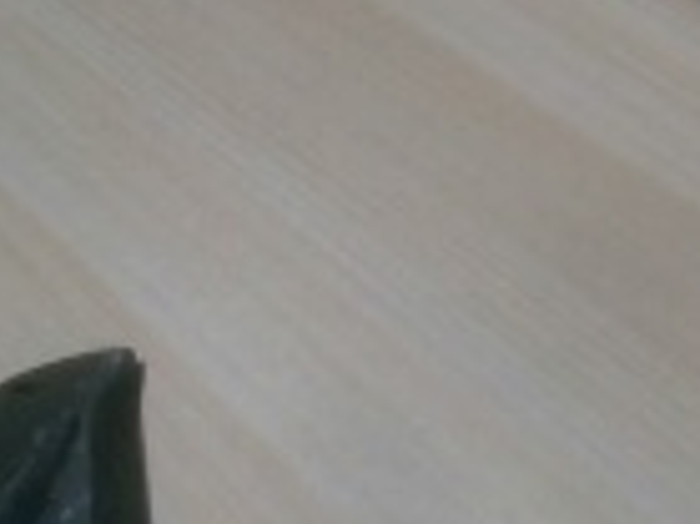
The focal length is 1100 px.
Find which of the point at x=561, y=118 and the point at x=491, y=481 lies farther from the camera.
The point at x=561, y=118.
Given 20 cm, is the point at x=556, y=516 nearer the camera than that?
Yes.
How far does the camera sit from the point at x=440, y=415? No need to be exact.
Approximately 17 cm.
What's the z-distance of the point at x=440, y=330 from the camera? No need to be exact.
Approximately 18 cm.
How far is the point at x=113, y=209 from where the picture was taken? No need to be exact.
Approximately 20 cm.
